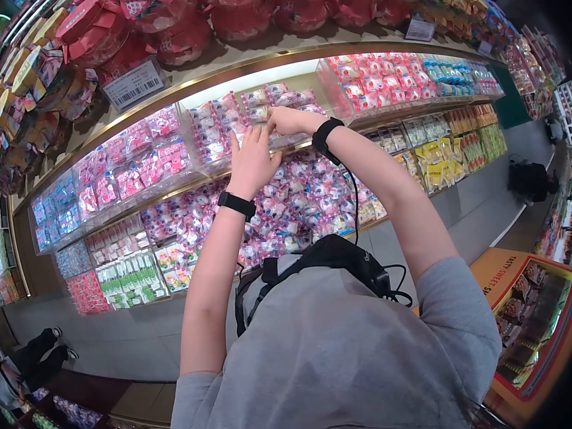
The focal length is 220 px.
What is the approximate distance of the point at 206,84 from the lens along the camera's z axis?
276mm

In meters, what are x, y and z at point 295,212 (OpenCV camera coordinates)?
(0.024, -0.005, 0.587)

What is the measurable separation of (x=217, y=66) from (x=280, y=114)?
0.156 metres

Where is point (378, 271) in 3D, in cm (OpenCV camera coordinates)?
(20.0, 12.1, 43.3)

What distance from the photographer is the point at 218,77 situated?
274mm

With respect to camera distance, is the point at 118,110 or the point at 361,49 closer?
the point at 118,110

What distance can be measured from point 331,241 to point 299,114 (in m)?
0.270

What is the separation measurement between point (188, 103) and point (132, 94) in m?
0.219

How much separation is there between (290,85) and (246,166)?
1.001 feet

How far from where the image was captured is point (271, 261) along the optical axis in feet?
1.529

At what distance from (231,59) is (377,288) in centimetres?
48.7

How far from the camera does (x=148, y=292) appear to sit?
1.963ft

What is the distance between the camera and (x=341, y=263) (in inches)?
15.89

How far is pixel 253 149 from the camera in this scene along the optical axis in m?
0.354

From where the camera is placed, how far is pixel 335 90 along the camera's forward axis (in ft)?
1.474

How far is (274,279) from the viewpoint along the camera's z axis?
39.5cm

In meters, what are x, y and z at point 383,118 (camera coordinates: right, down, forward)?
(0.271, -0.257, 0.516)

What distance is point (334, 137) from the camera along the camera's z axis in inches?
12.78

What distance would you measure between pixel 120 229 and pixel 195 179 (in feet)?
1.320
